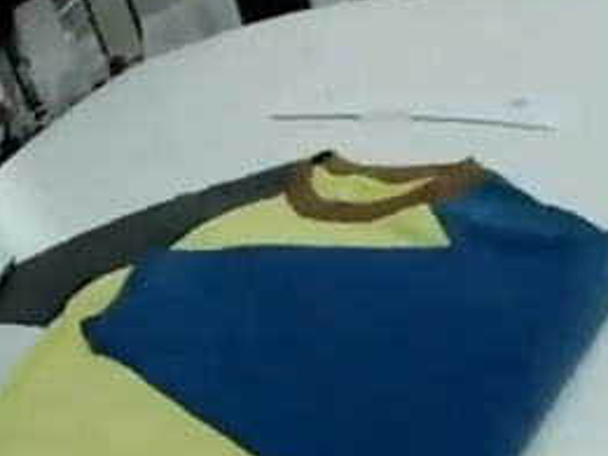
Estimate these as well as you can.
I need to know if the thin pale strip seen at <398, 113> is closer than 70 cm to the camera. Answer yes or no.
yes
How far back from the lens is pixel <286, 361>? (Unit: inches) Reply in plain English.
The camera is separated from pixel <286, 361> by 8.4 in.
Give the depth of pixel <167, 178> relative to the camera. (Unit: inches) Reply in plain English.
Pixel <167, 178> has a depth from the camera of 19.6 in.
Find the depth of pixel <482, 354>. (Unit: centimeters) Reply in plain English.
In camera coordinates, pixel <482, 354> has a depth of 16.9 cm.
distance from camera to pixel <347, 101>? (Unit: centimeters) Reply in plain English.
The estimated depth of pixel <347, 101> from the camera is 47.6 cm.
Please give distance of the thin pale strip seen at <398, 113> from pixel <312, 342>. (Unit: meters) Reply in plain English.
Taking depth into account, the thin pale strip seen at <398, 113> and pixel <312, 342> are 0.253 m apart.
